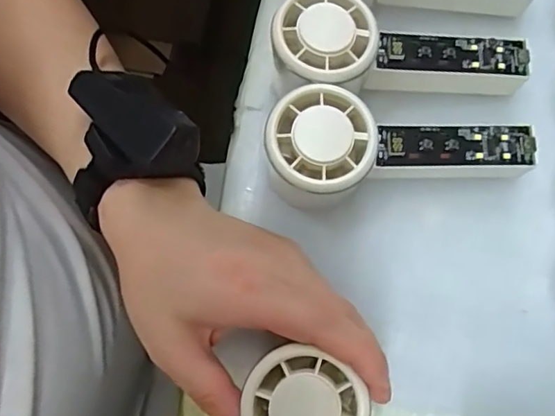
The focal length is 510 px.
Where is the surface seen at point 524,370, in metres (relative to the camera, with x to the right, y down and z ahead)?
(0.139, 0.092, 0.273)

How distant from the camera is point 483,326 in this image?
28.0 cm

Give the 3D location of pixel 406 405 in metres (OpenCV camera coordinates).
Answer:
(0.072, 0.109, 0.276)

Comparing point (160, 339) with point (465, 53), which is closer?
point (160, 339)

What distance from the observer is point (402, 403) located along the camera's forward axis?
0.28m

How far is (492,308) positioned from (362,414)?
109mm

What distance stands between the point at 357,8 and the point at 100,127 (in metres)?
0.15

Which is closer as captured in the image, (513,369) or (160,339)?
(160,339)

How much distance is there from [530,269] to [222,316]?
0.18m

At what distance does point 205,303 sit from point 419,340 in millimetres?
127

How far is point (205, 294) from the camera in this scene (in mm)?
233

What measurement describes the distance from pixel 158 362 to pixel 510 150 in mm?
214

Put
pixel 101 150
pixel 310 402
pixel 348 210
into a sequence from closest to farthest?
pixel 310 402
pixel 101 150
pixel 348 210

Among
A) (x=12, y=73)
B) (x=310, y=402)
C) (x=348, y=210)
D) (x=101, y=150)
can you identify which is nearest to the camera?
(x=310, y=402)

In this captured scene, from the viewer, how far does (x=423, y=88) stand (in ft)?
1.00

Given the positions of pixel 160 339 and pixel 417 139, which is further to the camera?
pixel 417 139

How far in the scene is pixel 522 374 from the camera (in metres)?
0.27

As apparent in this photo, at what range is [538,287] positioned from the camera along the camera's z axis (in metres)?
0.28

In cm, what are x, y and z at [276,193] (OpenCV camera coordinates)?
(0.0, -0.8, 30.8)

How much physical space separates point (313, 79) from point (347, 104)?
0.02 metres

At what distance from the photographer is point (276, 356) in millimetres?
231

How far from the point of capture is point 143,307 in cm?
25.1

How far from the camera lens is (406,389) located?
27.8 cm
